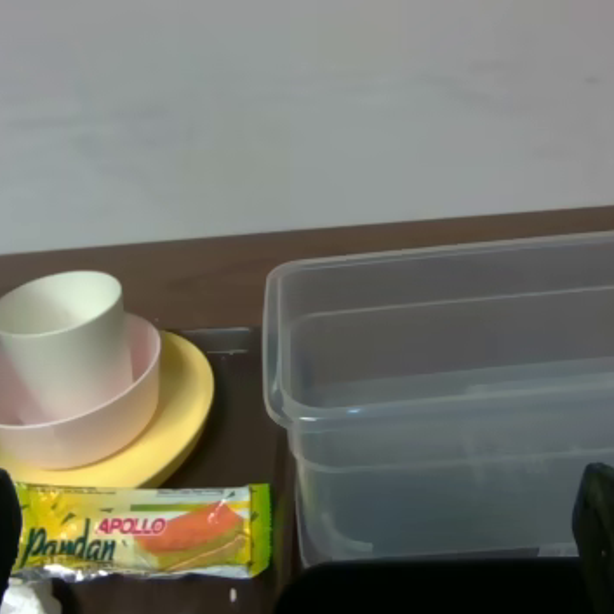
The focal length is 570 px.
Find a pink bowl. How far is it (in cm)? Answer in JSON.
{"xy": [60, 442], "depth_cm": 31.3}
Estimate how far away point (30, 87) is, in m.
0.548
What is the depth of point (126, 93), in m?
0.549
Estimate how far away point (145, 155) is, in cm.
58.0
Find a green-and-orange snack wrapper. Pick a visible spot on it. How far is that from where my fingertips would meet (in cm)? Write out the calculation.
Where the fingertips would meet: at (284, 518), depth ≈ 9.5 cm
Green-and-orange snack wrapper: at (94, 531), depth ≈ 26.9 cm
Forward = object depth - fingertip depth = 26.9 - 9.5 = 17.4 cm
Right of the fingertips ≈ -9.1 cm
Down from the fingertips ≈ 7.1 cm
Distance = sqrt(forward^2 + right^2 + down^2) = sqrt(17.4^2 + (-9.1)^2 + 7.1^2) = 20.9 cm
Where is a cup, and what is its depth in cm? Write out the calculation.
Location: (49, 355)
Edge pixels: (14, 368), (125, 313)
Size in pixels = sqrt((125 - 14)^2 + (368 - 313)^2) = 124 px
True size ≈ 6.6 cm
Distance = focal length * true size / size in pixels = 570 * 6.6 / 124 = 30.3 cm
